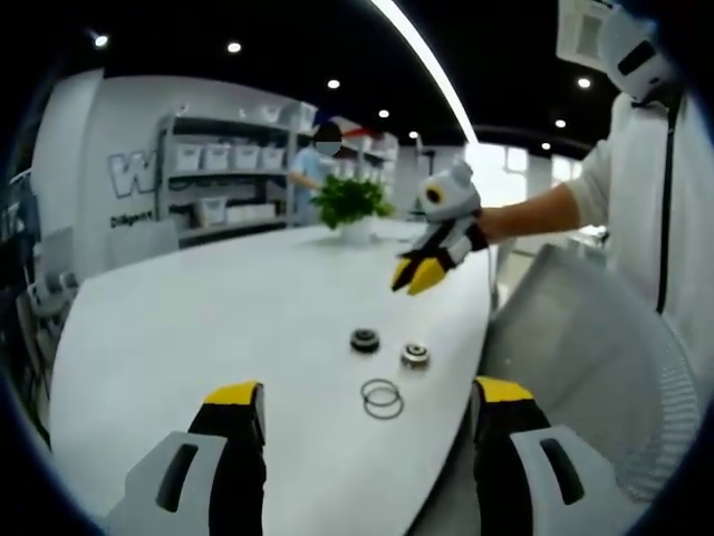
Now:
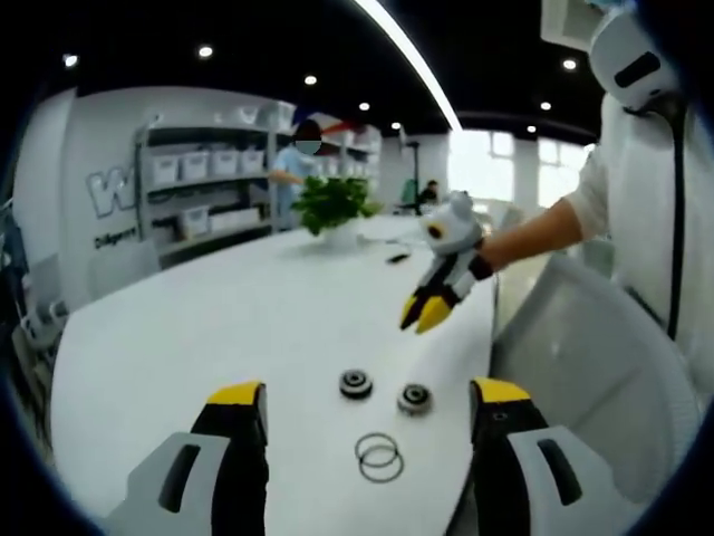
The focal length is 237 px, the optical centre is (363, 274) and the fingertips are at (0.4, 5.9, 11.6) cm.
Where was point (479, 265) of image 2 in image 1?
[475, 233]
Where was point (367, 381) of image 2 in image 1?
[375, 338]
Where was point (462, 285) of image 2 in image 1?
[457, 249]
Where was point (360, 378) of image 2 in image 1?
[369, 334]
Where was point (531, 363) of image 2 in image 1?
[524, 342]
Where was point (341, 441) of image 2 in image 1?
[349, 388]
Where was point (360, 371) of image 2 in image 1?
[369, 330]
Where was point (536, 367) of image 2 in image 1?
[528, 345]
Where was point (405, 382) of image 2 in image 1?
[408, 340]
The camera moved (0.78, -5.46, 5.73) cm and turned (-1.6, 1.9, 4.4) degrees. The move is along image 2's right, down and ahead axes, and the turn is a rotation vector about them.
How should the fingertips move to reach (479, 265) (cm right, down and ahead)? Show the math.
Same point in image 1: (475, 233)
Lens distortion: too large to triangulate
Depth ≈ 28.8 cm
Right of the camera ≈ 15.4 cm
Down from the camera ≈ -1.3 cm
From the fingertips = (right, down, depth) - fingertips = (15.4, -1.3, 28.8) - (0.4, 5.9, 11.6) = (15.0, -7.2, 17.2) cm
Between the fingers? no
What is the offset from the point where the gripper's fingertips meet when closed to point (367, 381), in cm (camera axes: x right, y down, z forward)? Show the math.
Same point in image 1: (375, 338)
Lens distortion: too large to triangulate
Depth ≈ 27.9 cm
Right of the camera ≈ 0.6 cm
Down from the camera ≈ 13.5 cm
From the fingertips = (right, down, depth) - fingertips = (0.6, 13.5, 27.9) - (0.4, 5.9, 11.6) = (0.2, 7.6, 16.3) cm
Between the fingers? no
